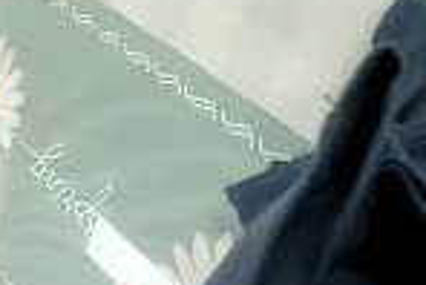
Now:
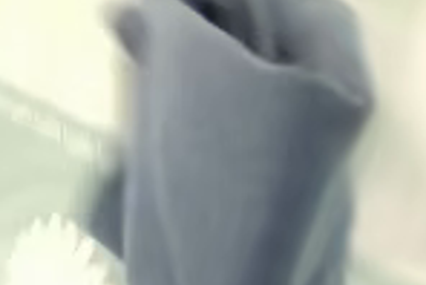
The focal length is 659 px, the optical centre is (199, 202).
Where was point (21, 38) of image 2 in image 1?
[224, 1]
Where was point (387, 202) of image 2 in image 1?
out of view
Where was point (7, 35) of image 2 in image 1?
out of view
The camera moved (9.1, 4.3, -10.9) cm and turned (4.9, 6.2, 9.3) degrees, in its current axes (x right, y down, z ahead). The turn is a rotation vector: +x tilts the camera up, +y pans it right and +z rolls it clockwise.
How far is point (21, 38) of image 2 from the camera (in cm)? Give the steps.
Match in image 1: (224, 1)
Lens distortion: small
Corrected for the turn = (224, 1) rotated by (-4.9, -6.2, -9.3) degrees = (125, 65)
Shift in x = 125 − 21 = 104 px
Pixels from centre = 125 − 199 = -74 px
Depth = (focal length × move right − pixels from centre × move ahead) / shift = (659 × 9.1 − (-74) × (-10.9)) / 104 = (5996.9 − 806.6) / 104 = 5190.3 / 104 = 49.9 cm
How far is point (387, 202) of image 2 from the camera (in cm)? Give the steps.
Match in image 1: out of view, so can't triangulate
Depth by eye ≈ 35.0 cm
